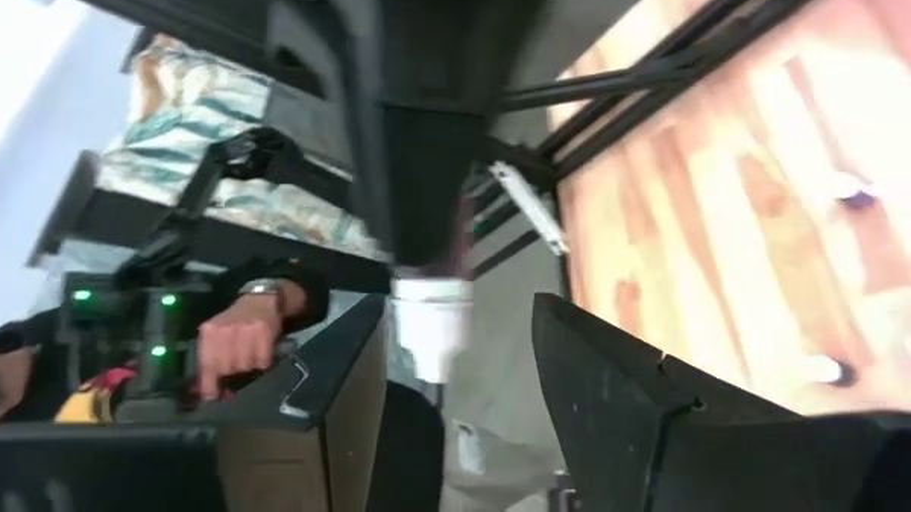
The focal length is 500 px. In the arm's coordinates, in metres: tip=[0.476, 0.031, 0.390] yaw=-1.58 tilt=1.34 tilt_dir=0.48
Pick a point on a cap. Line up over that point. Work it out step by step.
Cap: pixel (428, 322)
Going straight down, the gripper lands at: (470, 318)
Gap right in the image ≈ -0.007 m
Gap up in the image ≈ 0.000 m
Image right, in the arm's axes = (cos(yaw), sin(yaw)) = (cos(-1.58), sin(-1.58)) = (-0.009, -1.000)
Image up, in the arm's axes = (-sin(yaw), cos(yaw)) = (1.000, -0.009)
Move = gap right × image right + gap up × image up = -0.007 × (-0.009, -1.000) + 0.000 × (1.000, -0.009) = (0.000, 0.007) m
New position = tip + move = (0.476, 0.031) + (0.000, 0.007) = (0.476, 0.038) m
Length of the move = √(0.000² + 0.007²) = 0.007 m
Lined up already (within 0.02 m)? 0.007 < 0.02, so yes
